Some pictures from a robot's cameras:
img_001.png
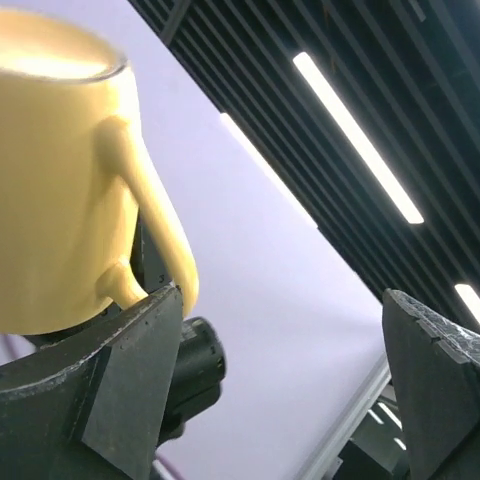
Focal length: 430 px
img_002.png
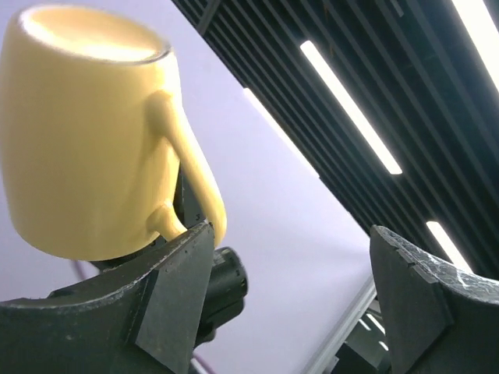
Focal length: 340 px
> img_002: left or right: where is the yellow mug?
Left.
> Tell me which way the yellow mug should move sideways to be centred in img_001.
Right.
